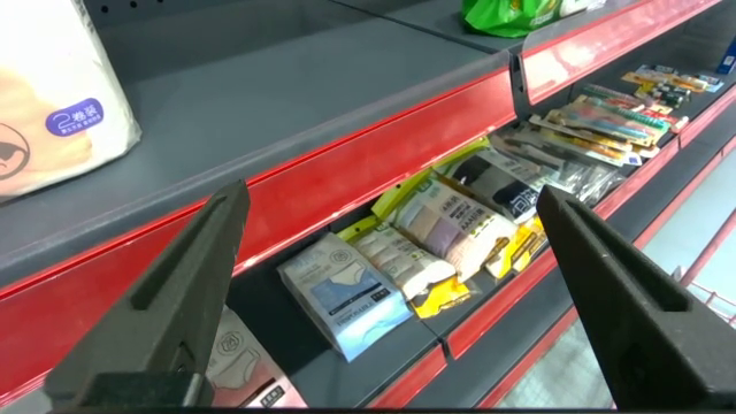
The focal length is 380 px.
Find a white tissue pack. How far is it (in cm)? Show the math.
Pixel: (349, 297)
Edges: (311, 318), (375, 268)
Span in pixels = sqrt((375 - 311)^2 + (318 - 268)^2) = 81 px
True span ≈ 12.6 cm
Depth = focal length * true span / span in pixels = 380 * 12.6 / 81 = 59.1 cm
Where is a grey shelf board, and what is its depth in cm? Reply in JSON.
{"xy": [257, 76], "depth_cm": 27.4}
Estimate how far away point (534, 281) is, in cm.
68.3
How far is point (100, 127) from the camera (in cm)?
18.8
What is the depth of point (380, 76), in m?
0.256
